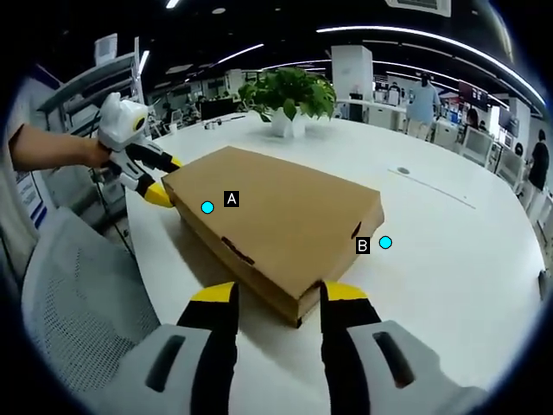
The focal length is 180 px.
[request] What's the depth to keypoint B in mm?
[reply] Approx. 235 mm.
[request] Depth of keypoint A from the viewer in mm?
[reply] Approx. 180 mm.
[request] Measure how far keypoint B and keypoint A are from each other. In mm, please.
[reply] Approx. 247 mm.
